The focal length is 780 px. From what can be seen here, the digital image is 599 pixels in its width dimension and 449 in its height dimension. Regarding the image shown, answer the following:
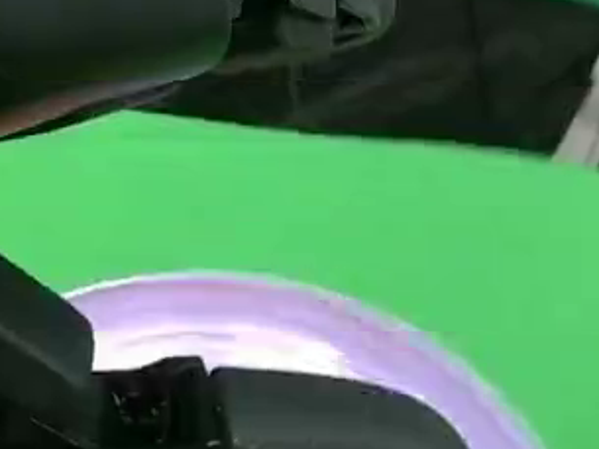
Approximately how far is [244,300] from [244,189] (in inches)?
5.66

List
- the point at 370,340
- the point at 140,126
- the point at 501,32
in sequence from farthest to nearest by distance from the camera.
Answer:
the point at 501,32 > the point at 140,126 > the point at 370,340

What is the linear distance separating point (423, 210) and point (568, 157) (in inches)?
25.38

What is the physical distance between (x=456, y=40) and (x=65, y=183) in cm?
65.1

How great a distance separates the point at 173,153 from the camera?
1.506 ft

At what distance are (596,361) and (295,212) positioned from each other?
0.166 meters

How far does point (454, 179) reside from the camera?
495 mm

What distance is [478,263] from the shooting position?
40.7cm

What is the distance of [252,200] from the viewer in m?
0.424

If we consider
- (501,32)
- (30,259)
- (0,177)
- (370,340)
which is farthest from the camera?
(501,32)

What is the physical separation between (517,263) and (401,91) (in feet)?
1.925

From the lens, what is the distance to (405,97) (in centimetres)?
97.4

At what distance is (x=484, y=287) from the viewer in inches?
15.27

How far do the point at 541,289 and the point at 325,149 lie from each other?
0.549 ft

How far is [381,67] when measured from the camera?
0.956 meters

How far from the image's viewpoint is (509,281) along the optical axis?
39.6 cm

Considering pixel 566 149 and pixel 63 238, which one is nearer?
pixel 63 238

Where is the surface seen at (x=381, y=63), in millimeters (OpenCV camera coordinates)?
(97, -193, 953)

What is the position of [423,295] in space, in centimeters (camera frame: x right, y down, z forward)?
(5.8, 3.4, 37.1)

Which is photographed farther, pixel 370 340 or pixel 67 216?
pixel 67 216

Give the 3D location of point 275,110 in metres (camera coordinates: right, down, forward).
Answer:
(-0.031, -0.141, 0.971)

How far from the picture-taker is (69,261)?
0.344 meters

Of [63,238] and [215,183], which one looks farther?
[215,183]
